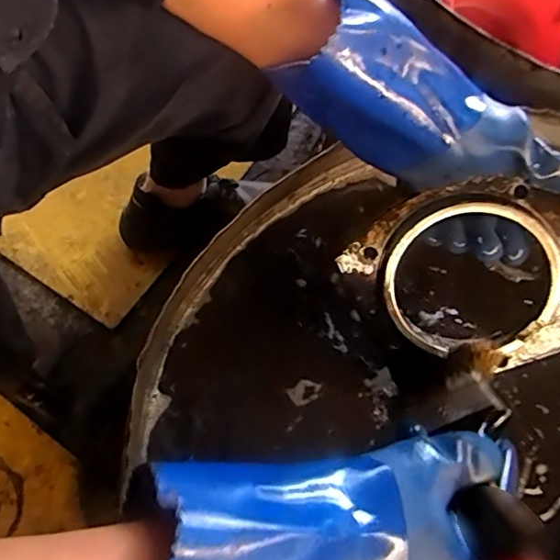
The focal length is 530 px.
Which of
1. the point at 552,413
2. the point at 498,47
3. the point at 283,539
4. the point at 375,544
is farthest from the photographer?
the point at 498,47

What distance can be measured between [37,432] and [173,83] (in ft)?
1.677

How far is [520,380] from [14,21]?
446 mm

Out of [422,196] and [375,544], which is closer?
[375,544]

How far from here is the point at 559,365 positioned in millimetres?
471

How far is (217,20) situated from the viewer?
0.337m

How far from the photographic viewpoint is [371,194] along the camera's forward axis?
1.688 feet

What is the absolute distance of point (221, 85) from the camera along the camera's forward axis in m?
0.430

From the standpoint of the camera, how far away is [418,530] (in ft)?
0.866

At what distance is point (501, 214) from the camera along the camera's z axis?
366 mm

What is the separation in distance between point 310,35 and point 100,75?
0.547 feet

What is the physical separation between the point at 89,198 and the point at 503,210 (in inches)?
25.43

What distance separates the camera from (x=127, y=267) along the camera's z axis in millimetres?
782

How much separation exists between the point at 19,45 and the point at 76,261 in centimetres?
54.1

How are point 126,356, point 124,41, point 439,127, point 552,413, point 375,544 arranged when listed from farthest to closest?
1. point 126,356
2. point 552,413
3. point 124,41
4. point 439,127
5. point 375,544

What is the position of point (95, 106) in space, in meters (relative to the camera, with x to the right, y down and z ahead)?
(-0.145, -0.136, 0.397)

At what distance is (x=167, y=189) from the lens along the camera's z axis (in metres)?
0.684

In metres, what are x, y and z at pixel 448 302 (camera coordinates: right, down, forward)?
(0.146, 0.018, 0.483)

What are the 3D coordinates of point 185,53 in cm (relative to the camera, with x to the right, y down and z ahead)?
(-7.1, -17.2, 38.7)

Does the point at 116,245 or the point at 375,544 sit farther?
the point at 116,245

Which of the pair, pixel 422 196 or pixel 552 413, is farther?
pixel 552 413

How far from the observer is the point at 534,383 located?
46.2 cm

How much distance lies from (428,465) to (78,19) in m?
0.372
